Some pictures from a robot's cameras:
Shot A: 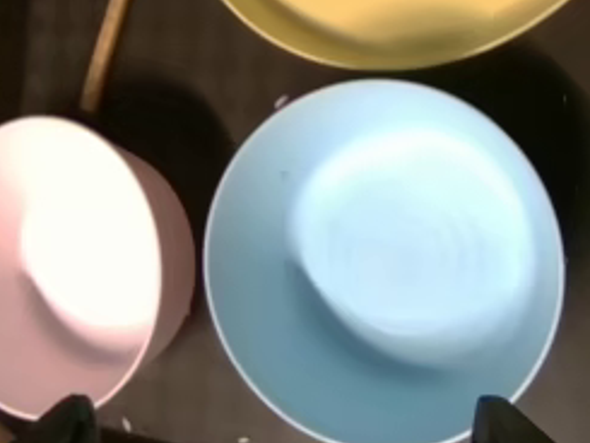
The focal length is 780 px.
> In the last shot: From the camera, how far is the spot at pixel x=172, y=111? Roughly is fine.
335 millimeters
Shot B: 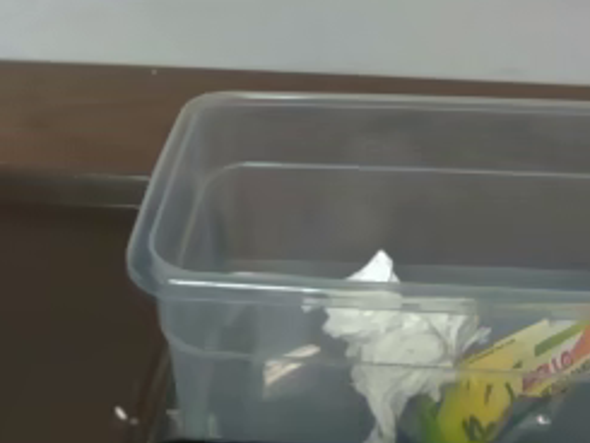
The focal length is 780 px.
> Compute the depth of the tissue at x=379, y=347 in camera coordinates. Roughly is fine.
248 millimeters
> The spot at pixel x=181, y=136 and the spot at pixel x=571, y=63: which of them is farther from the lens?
the spot at pixel x=571, y=63
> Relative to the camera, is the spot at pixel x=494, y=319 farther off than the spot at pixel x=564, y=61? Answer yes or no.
no
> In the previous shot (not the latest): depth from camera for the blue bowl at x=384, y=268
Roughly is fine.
295 millimeters
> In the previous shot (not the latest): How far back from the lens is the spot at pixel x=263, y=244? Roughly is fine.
292 millimeters
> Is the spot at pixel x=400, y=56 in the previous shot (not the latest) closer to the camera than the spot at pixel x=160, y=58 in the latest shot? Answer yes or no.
yes
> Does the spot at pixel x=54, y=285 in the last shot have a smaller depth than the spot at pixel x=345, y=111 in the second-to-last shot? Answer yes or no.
no
